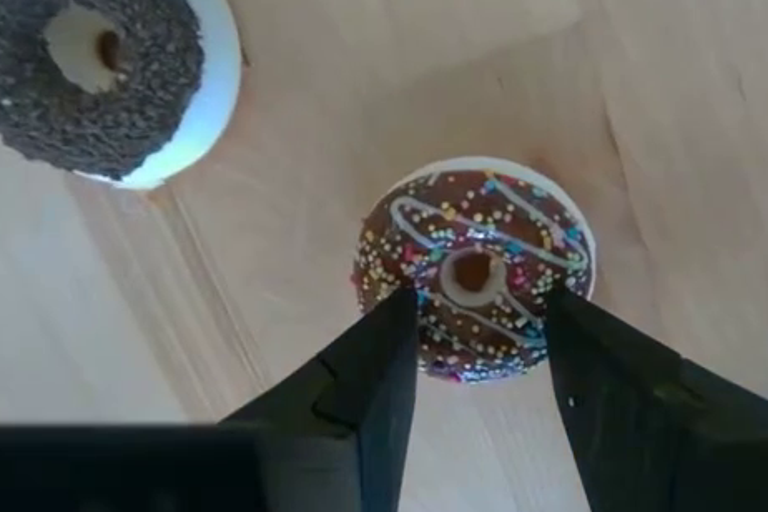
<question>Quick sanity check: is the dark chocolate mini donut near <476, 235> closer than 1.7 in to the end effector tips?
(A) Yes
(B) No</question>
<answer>A</answer>
